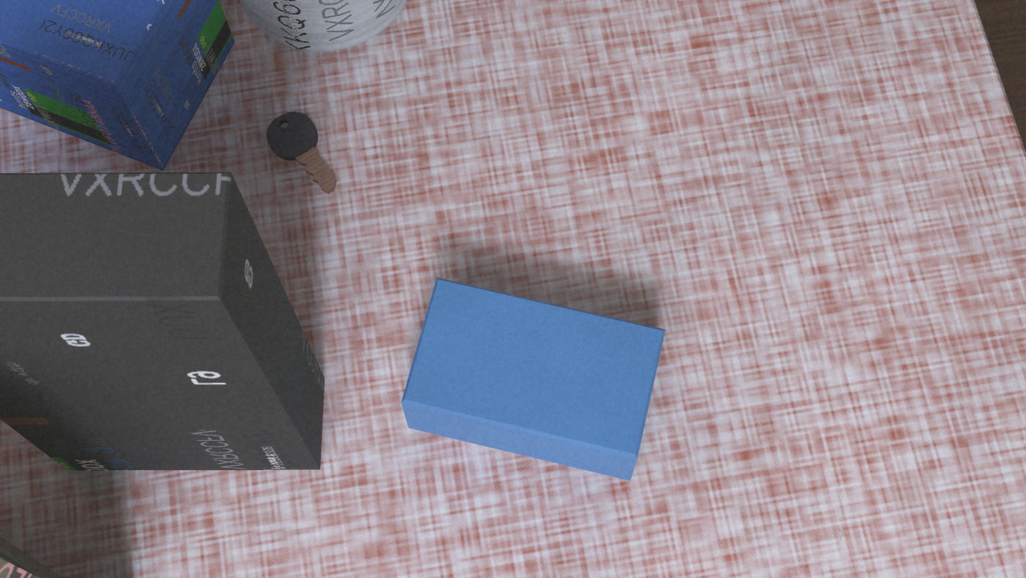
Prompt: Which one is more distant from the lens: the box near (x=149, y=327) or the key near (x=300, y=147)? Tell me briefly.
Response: Farther: the key

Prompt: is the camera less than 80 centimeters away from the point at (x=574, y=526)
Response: Yep

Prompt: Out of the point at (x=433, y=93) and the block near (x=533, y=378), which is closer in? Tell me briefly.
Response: Looks like the block near (x=533, y=378).

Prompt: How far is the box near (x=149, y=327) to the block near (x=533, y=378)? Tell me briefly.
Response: Somewhere around 16.5 centimeters.

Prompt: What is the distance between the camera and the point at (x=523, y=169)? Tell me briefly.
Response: 57.0 centimeters or so.

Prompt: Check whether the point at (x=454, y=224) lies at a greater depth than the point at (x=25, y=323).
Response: Yep

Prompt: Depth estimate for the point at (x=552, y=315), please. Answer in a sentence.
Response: It's roughly 50.8 centimeters from the lens.

